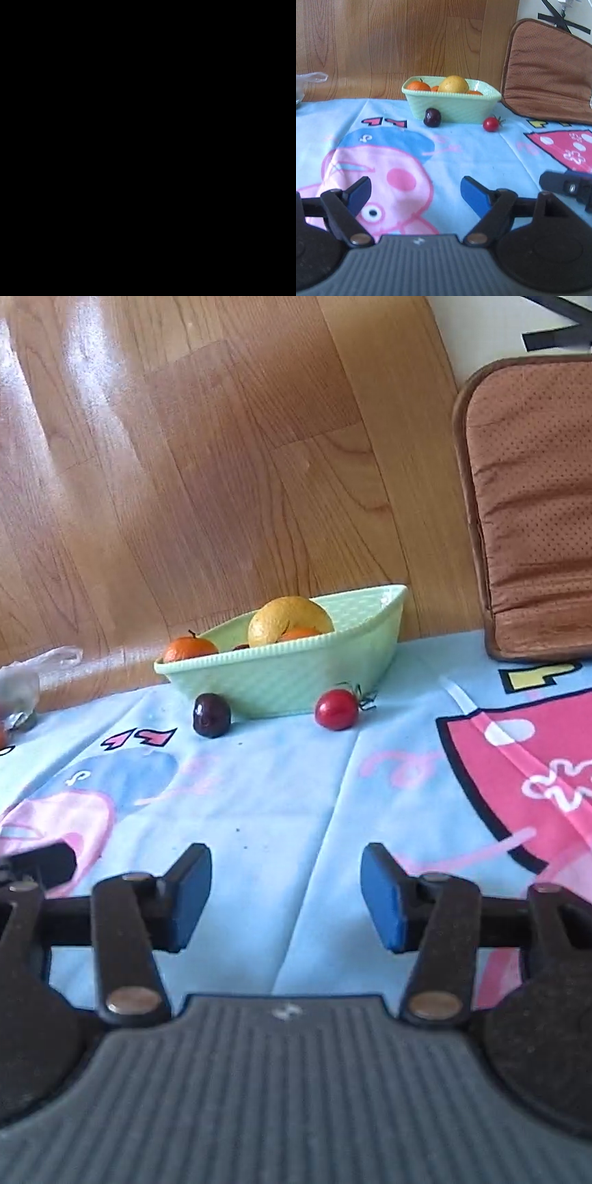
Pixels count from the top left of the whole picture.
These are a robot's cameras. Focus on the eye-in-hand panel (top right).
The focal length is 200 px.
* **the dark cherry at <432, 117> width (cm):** 2.6
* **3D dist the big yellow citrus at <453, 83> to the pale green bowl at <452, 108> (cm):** 5.2
